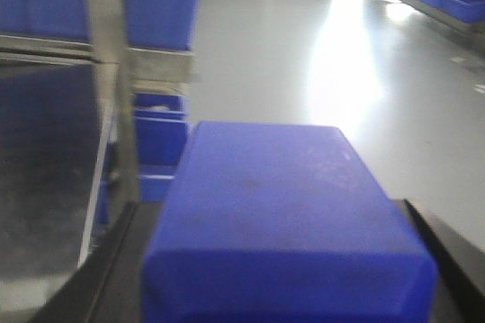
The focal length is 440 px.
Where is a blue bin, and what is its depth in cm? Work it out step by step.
Pixel: (280, 241)
Edges: (155, 231), (413, 231)
Apparent size = 413 - 155 = 258 px
True size ≈ 4.3 cm
Distance from the camera = focal length · true size / apparent size = 440 · 4.3 / 258 = 7.3 cm
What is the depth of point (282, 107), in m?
2.859
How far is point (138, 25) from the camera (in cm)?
86.8
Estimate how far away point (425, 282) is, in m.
0.069
